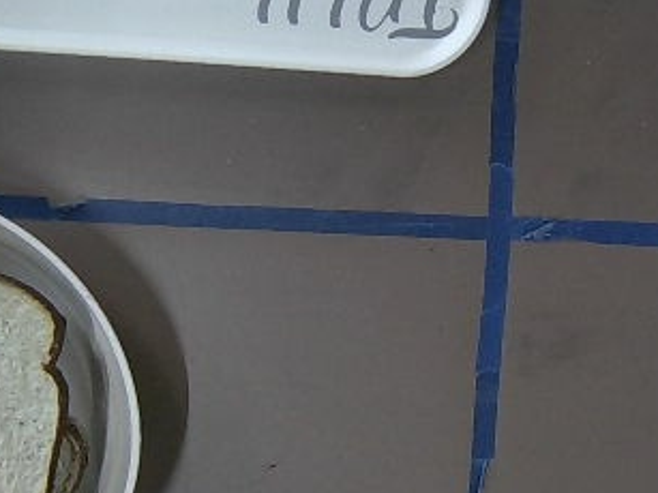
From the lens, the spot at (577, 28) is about 16 inches away.
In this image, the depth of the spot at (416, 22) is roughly 16 inches.
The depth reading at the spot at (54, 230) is 17 inches.
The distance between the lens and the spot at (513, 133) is 16 inches.
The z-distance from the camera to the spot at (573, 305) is 16 inches.
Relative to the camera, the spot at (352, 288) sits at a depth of 17 inches.
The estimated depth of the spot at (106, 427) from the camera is 17 inches.
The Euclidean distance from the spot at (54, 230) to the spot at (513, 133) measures 8 inches.
